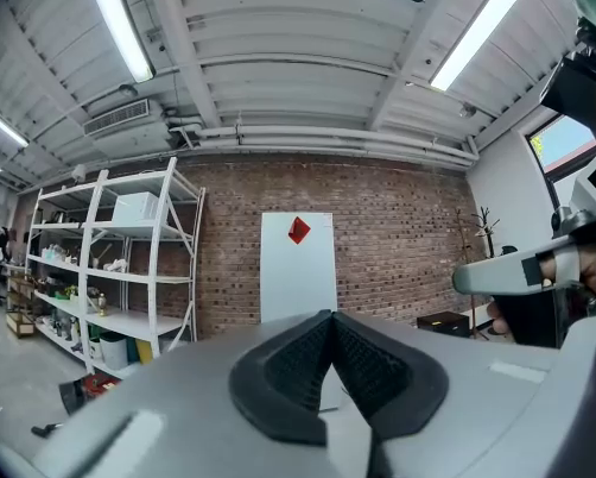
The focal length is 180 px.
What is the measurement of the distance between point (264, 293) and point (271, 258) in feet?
0.77

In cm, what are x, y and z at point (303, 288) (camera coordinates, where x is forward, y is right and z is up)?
(120.1, 3.1, -33.4)

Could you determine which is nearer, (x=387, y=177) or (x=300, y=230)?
(x=300, y=230)

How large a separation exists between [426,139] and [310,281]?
8.777ft

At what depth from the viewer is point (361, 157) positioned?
2115 millimetres

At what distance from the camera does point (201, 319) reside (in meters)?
1.73

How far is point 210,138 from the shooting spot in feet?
6.09

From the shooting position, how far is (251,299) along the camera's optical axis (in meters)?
1.77

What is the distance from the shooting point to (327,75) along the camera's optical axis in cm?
135.2

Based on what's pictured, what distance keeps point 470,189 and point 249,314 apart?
3692 millimetres

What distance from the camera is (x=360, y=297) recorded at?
177.7 cm

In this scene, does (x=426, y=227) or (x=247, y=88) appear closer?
(x=247, y=88)

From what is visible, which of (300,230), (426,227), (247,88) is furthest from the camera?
(426,227)

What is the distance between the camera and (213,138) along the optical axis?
1845mm

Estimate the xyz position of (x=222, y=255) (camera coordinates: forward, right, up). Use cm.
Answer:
(185.4, -79.0, -17.2)

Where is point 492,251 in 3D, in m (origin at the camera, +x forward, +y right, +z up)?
(1.533, 2.491, -0.223)

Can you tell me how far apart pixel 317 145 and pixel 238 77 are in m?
1.13

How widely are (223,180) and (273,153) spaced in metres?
0.68

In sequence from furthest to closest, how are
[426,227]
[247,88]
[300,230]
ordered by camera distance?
1. [426,227]
2. [247,88]
3. [300,230]

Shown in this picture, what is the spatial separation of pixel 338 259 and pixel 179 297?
1748 millimetres

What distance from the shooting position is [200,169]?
6.697ft

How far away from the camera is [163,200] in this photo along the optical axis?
125.2 centimetres
